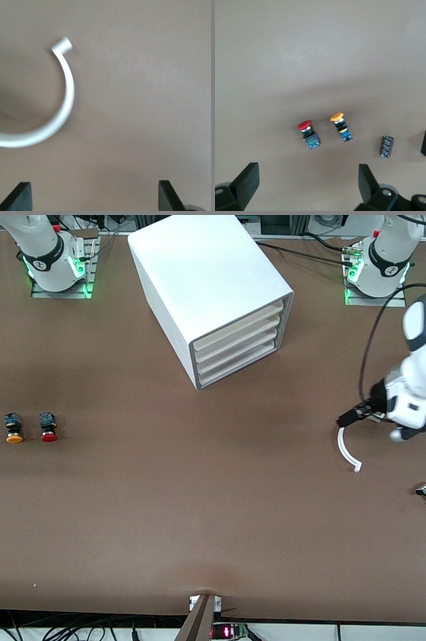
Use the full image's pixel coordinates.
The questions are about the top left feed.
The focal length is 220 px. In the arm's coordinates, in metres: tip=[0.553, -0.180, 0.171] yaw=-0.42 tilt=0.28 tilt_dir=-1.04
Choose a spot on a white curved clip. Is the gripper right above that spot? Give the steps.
White curved clip: pixel (42, 133)
Spot straight below the gripper: (76, 119)
Gap right in the picture ~ -0.050 m
Gap up in the picture ~ -0.011 m
Picture right, in the arm's axes = (cos(yaw), sin(yaw)) = (cos(-0.42), sin(-0.42)) = (0.913, -0.408)
Picture up, in the arm's axes = (-sin(yaw), cos(yaw)) = (0.408, 0.913)
Move = gap right * picture right + gap up * picture up = -0.050 * (0.913, -0.408) + (-0.011) * (0.408, 0.913) = (-0.050, 0.010) m
Goal = tip + move = (0.553, -0.180) + (-0.050, 0.010) = (0.503, -0.170) m
Length of the move = sqrt((-0.050)**2 + 0.010**2) = 0.051 m
Lined up (within 0.02 m)? 0.051 >= 0.02, so no
